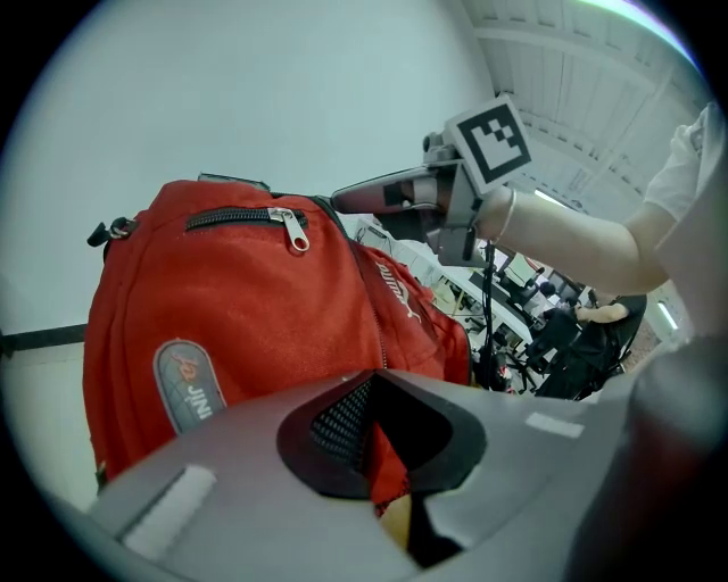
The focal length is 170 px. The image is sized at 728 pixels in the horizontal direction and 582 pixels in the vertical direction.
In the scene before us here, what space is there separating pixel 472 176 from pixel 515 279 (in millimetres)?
2136

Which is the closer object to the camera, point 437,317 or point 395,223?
point 395,223

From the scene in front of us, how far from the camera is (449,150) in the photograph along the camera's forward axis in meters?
0.119

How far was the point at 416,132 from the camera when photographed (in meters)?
0.880

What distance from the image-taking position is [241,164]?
492mm

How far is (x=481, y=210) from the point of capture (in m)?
0.142

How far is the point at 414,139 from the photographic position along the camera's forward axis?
2.990ft

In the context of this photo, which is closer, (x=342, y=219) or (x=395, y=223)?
(x=395, y=223)

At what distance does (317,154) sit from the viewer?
662 millimetres

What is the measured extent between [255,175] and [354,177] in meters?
0.526

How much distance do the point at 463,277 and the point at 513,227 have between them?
2.638ft

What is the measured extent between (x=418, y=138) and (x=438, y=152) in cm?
124.3

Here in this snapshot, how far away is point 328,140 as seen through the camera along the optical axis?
642 mm

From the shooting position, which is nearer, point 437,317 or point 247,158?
point 437,317

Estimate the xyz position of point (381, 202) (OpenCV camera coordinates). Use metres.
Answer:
(0.014, -0.083, 0.154)

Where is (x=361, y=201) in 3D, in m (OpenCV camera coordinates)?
(-0.006, -0.087, 0.159)

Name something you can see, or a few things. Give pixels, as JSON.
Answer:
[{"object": "backpack", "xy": [250, 318]}]

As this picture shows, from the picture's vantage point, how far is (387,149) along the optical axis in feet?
2.822
